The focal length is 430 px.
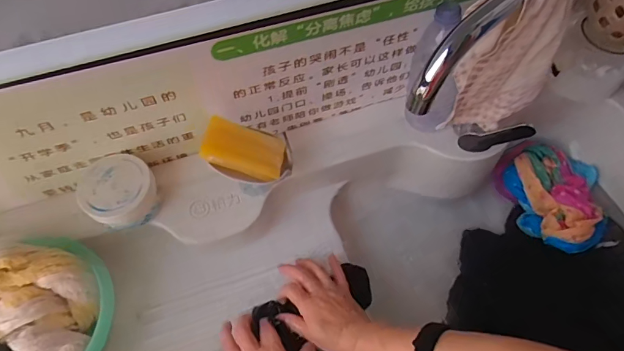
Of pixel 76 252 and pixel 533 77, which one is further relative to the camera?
pixel 76 252

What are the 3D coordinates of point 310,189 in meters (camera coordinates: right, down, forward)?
(-0.002, 0.021, 0.661)

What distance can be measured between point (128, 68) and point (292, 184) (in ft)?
0.905

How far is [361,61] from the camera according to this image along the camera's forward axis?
0.596 meters

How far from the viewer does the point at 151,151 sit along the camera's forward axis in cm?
61.1

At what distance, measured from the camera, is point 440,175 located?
733 mm

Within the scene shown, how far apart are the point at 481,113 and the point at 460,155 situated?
0.166m

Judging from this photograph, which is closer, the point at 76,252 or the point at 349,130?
the point at 76,252

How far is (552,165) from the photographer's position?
741 millimetres

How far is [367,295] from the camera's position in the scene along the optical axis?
1.920ft

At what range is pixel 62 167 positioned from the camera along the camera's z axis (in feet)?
1.911

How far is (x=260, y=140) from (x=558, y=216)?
49.8 cm

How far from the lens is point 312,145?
26.68 inches

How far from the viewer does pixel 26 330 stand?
0.521 meters

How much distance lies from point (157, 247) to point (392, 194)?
15.17 inches

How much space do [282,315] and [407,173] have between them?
33.2 centimetres

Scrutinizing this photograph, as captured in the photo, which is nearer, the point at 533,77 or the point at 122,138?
the point at 533,77

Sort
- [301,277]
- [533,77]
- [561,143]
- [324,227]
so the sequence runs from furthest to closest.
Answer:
[561,143]
[324,227]
[301,277]
[533,77]

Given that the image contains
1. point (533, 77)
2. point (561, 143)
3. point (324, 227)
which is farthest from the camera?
point (561, 143)

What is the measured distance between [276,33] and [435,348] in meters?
0.384

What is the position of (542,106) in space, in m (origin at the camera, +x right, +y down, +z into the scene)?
(0.404, -0.122, 0.750)

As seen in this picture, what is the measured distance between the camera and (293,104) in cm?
63.1

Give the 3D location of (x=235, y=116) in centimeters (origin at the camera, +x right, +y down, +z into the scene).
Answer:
(-10.8, -8.4, 60.8)
